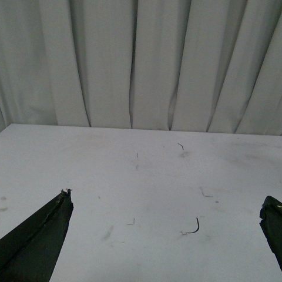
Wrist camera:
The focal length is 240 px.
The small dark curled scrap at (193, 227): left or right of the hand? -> Right.
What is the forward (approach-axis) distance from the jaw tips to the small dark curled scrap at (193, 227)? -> 199 millimeters.
